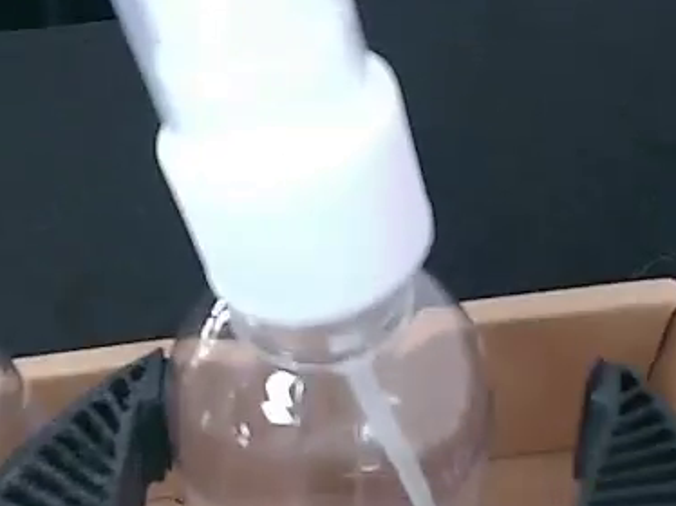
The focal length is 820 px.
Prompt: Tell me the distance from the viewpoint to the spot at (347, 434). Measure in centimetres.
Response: Approximately 10.0 cm

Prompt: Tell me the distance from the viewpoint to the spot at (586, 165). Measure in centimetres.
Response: Approximately 24.0 cm

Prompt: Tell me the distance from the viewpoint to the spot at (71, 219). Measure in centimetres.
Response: Approximately 23.3 cm

